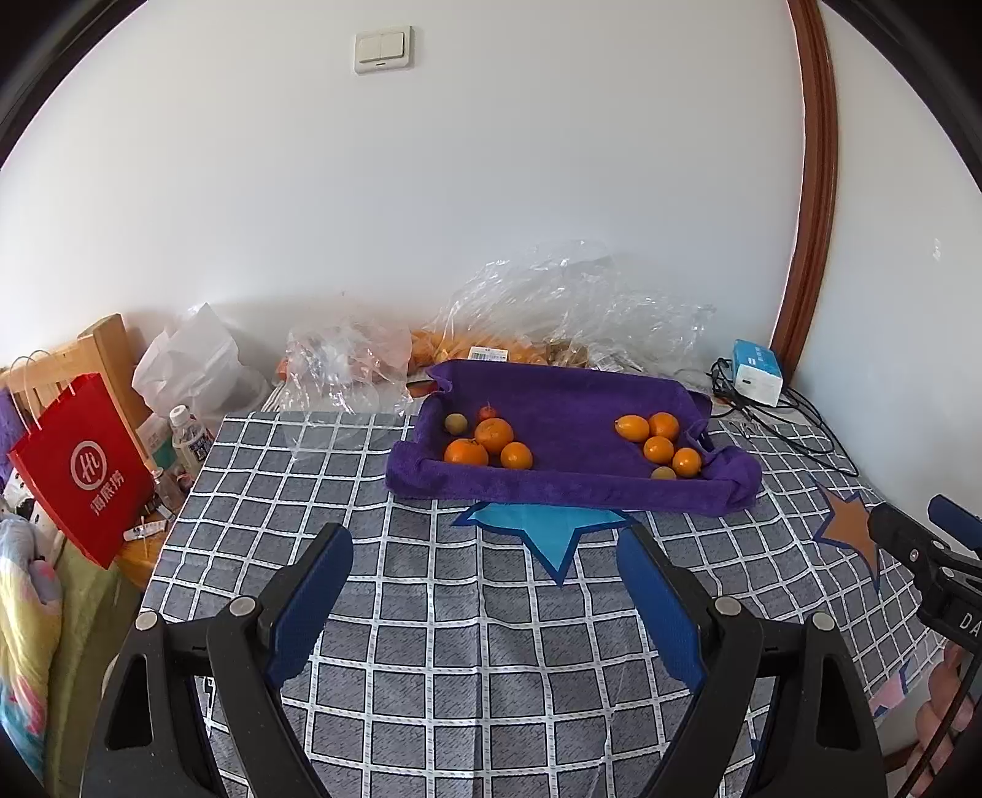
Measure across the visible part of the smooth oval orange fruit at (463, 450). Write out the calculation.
Actual size ≈ 4.0 cm
Edges: (446, 449), (487, 453)
Size in the image = √((487 − 446)² + (453 − 449)²) = 41 px
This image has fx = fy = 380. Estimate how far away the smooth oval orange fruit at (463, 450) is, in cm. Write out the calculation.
Distance = focal length × actual size ÷ size in the image = 380 × 4.0 ÷ 41 = 37.1 cm
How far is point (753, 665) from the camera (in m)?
0.05
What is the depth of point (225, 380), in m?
0.51
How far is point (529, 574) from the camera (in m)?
0.29
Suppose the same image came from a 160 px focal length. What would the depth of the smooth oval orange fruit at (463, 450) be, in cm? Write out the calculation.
Distance = focal length × actual size ÷ size in the image = 160 × 4.0 ÷ 41 = 15.6 cm
